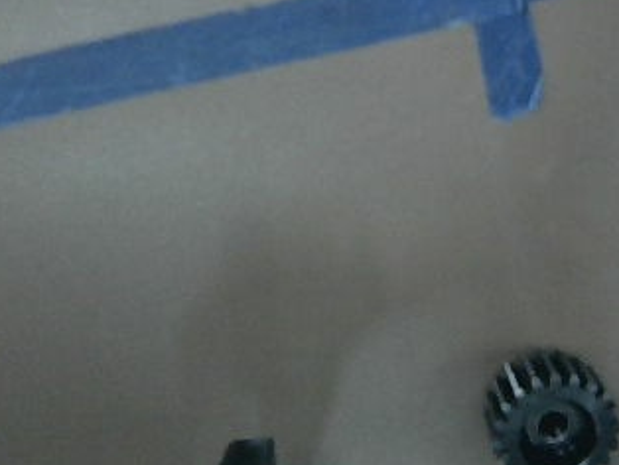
Query: Distance, the spot at column 349, row 156 to the spot at column 592, row 265? Report lengths in mm.
Result: 46 mm.
Query: Let me know the depth of the spot at column 401, row 434. Report lengths in mm.
Result: 164 mm.
Query: Please determine how far apart the spot at column 401, row 434 and the spot at column 525, row 253 are. Report lengths in mm.
Result: 39 mm.
Query: Can you measure the spot at column 310, row 52 to the spot at column 554, row 434? Report lengths in mm.
Result: 77 mm.
Query: At what distance from the camera does the spot at column 349, row 156 appear? Report lengths in mm.
Result: 151 mm.
Query: Find the depth of the spot at column 525, row 253. Report lengths in mm.
Result: 154 mm.
